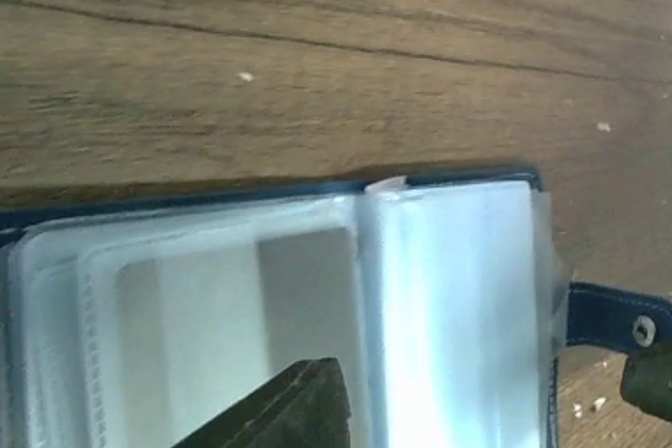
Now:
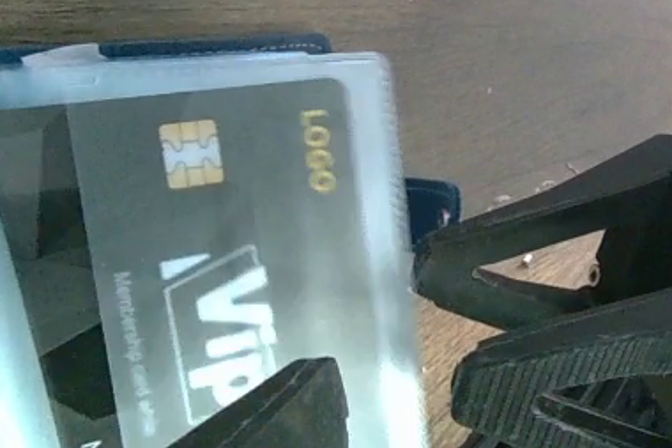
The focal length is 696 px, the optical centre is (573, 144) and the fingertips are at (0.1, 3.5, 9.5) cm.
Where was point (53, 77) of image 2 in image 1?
[380, 201]
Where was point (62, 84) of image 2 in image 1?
[384, 206]
